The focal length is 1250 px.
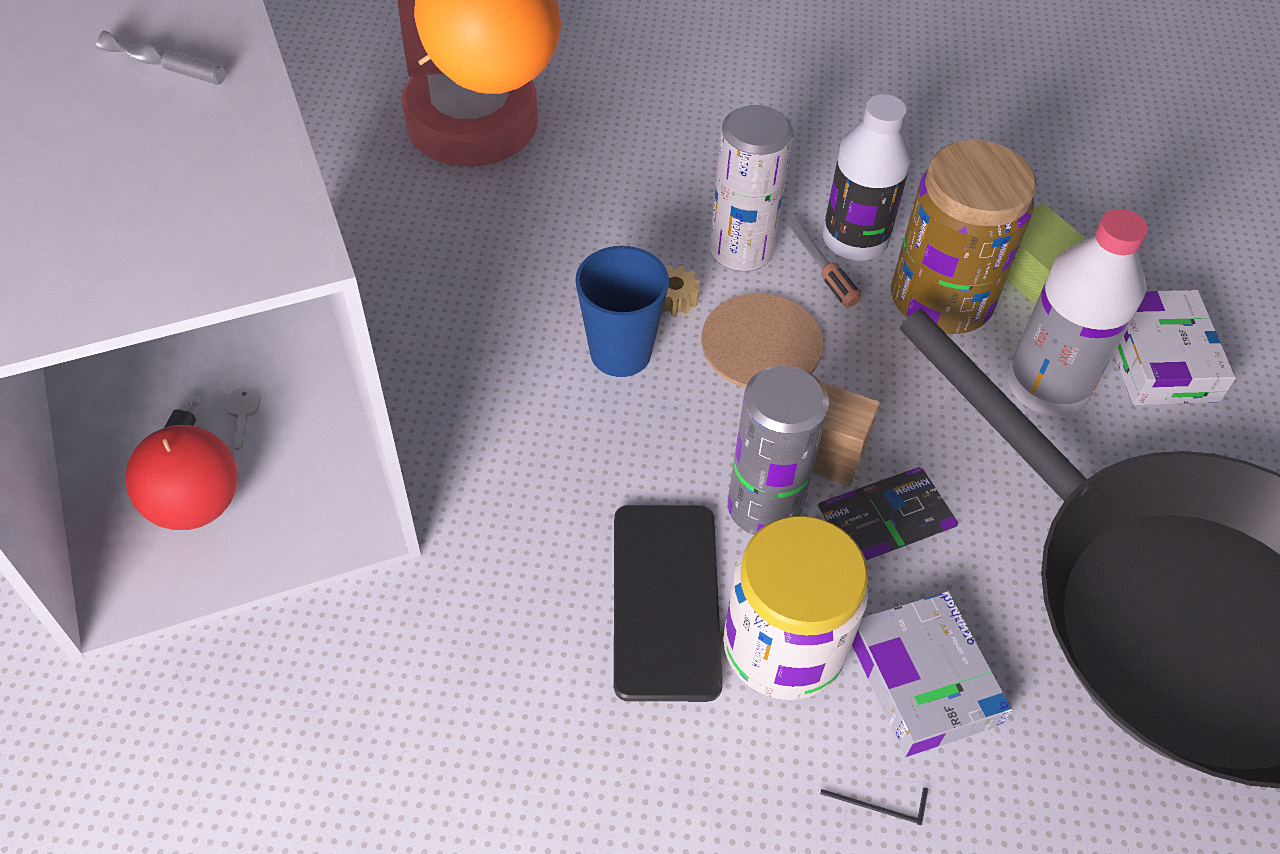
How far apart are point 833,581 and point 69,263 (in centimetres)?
45.0

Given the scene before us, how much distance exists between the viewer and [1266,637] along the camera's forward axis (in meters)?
0.833

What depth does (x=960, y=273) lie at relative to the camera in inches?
36.30

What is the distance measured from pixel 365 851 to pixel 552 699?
0.144 meters

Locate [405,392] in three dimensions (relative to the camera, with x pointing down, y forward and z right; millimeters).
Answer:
(-26, 938, -176)

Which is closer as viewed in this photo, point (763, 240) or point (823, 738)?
point (823, 738)

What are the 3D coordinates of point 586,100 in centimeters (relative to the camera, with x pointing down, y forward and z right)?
(-29.7, 113.6, -4.9)

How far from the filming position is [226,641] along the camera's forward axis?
2.679ft

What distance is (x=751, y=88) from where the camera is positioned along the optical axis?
3.779ft

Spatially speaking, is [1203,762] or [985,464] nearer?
[1203,762]

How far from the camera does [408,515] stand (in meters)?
0.813

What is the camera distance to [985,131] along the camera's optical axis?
1.126 m

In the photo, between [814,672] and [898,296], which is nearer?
[814,672]

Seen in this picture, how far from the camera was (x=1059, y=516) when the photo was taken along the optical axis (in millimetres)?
836

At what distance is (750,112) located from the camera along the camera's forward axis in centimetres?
93.1

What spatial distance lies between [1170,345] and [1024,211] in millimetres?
166

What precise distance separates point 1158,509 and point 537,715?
0.460 metres
